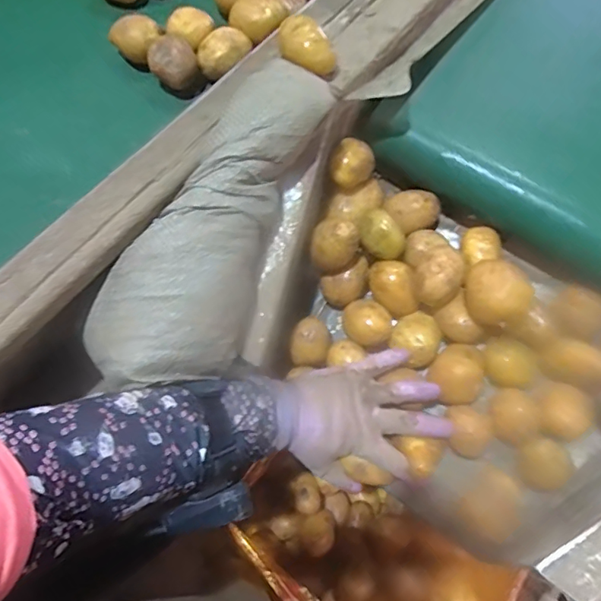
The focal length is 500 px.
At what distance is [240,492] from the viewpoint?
0.402m

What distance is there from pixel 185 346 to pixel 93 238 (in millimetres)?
106

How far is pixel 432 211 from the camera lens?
50.1 centimetres

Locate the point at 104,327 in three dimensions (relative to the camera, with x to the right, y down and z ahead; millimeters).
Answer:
(-149, 21, 379)

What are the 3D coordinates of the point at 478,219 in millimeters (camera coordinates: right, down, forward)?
(177, -80, 491)

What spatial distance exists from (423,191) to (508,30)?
0.697 feet

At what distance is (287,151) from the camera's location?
0.403 m

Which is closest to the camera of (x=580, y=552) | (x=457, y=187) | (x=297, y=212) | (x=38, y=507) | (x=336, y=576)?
(x=38, y=507)

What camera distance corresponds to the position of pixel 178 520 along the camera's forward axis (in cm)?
37.5

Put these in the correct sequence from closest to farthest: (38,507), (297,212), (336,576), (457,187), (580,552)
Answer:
1. (38,507)
2. (580,552)
3. (297,212)
4. (457,187)
5. (336,576)

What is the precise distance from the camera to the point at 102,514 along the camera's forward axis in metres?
0.310

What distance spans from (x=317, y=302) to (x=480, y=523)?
266 mm

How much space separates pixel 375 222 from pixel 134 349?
243 mm

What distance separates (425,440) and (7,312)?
349 mm

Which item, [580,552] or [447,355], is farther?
[447,355]

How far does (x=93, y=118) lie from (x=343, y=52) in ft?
1.432

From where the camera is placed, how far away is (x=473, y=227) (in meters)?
0.493

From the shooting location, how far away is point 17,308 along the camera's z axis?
0.345m

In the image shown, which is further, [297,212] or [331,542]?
[331,542]

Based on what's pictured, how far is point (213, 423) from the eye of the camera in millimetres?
373

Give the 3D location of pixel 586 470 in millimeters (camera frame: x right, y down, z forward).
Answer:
(266, 159, 455)

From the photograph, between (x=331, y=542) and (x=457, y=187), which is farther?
(x=331, y=542)

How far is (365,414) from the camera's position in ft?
1.453
